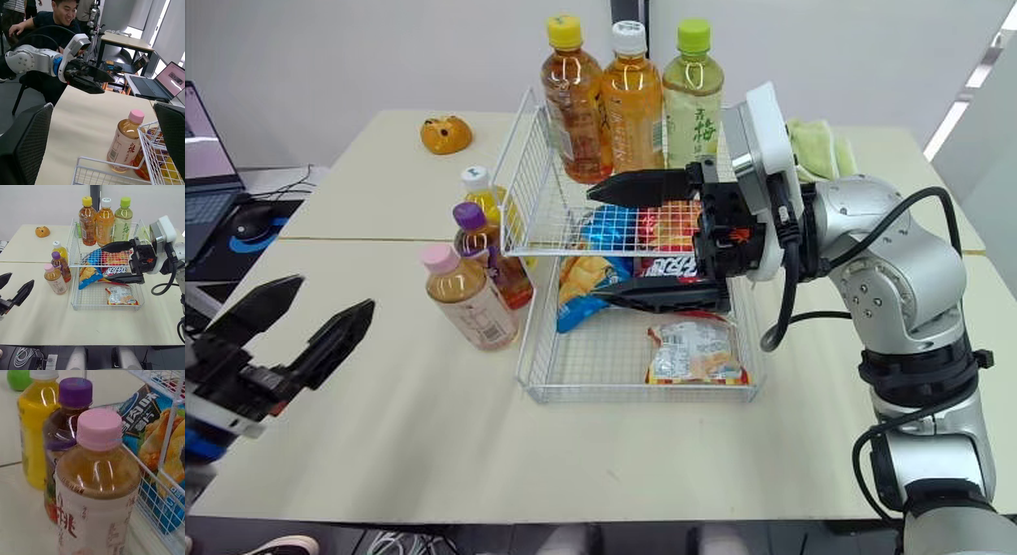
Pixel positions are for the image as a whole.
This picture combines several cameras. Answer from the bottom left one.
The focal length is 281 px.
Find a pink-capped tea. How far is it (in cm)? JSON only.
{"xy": [96, 498], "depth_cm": 18.3}
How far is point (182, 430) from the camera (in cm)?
28.8
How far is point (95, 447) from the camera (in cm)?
18.0
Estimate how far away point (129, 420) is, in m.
0.344
